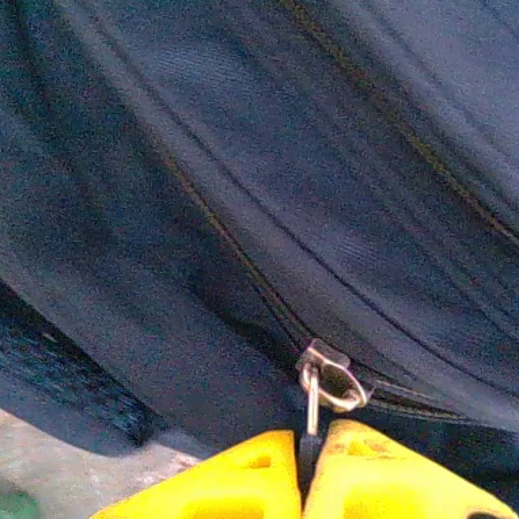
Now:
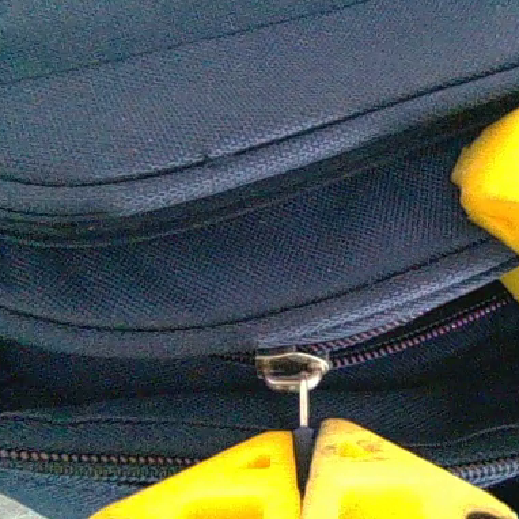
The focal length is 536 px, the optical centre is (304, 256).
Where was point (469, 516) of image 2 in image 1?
on the gripper
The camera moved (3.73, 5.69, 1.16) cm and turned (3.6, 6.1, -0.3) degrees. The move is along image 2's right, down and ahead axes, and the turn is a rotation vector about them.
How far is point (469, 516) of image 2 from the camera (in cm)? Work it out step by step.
Match in image 1: it moves with the camera, so can't triangulate
Depth ~ 6.2 cm
